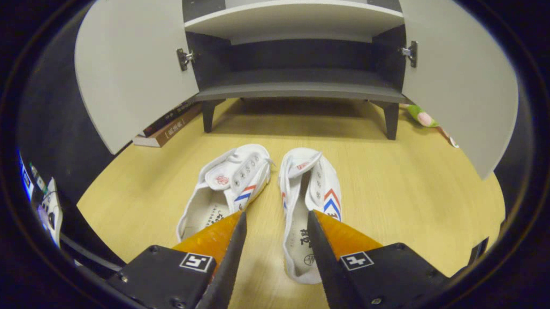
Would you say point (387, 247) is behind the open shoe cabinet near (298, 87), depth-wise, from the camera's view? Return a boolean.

False

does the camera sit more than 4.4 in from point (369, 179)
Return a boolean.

True

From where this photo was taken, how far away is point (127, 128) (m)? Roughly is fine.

0.19

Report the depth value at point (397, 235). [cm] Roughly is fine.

17

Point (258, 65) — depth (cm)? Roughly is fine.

49

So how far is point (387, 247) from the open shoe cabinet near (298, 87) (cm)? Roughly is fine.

31

